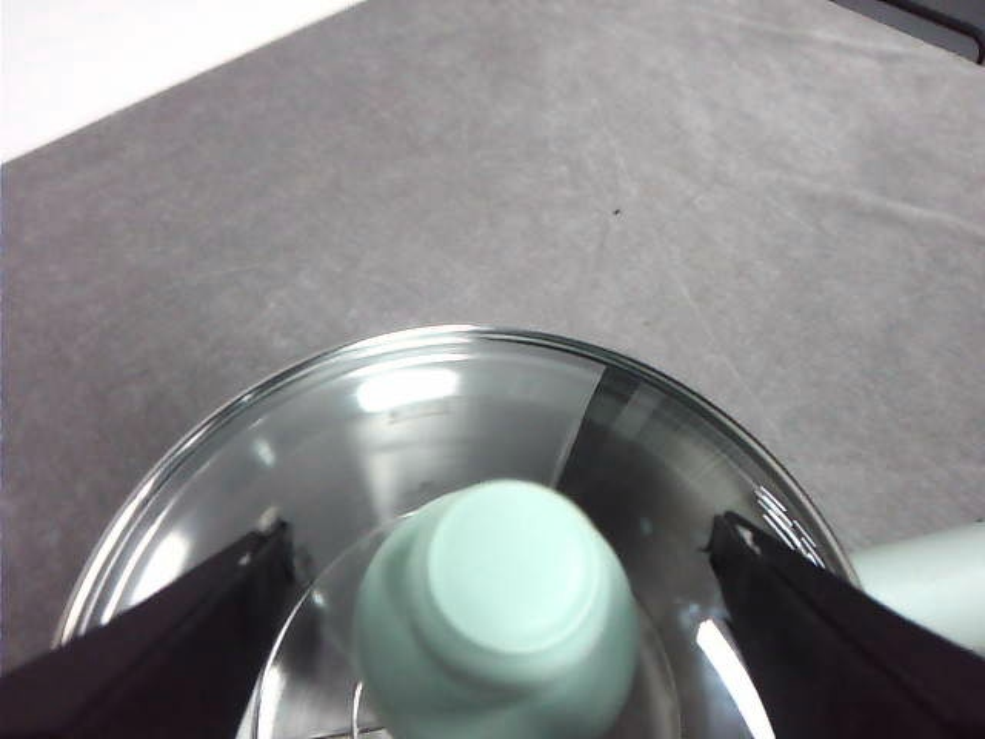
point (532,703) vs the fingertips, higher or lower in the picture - Lower.
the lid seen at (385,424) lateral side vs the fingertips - Left.
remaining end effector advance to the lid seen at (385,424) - 2.3 inches.
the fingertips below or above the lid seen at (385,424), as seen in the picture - Below.
